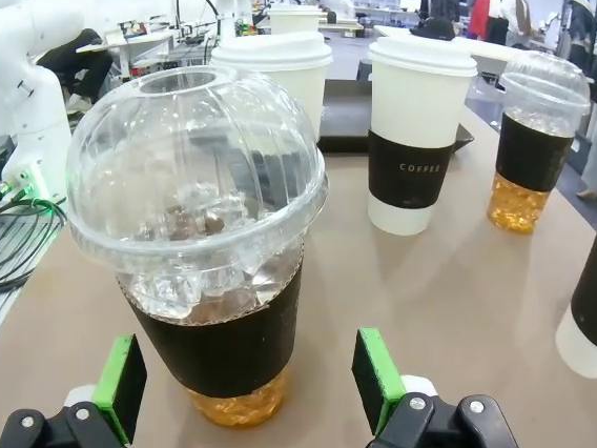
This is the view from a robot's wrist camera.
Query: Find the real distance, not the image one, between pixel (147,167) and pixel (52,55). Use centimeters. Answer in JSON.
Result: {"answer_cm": 293.9}
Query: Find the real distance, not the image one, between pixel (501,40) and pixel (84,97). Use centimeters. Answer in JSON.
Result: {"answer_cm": 497.6}
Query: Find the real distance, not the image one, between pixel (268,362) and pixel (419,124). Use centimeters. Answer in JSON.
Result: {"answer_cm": 20.8}
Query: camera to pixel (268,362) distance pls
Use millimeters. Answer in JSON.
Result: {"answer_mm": 151}
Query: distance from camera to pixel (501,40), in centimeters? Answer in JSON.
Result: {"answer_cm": 421.8}
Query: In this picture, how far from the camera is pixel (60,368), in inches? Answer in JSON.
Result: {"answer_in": 8.4}
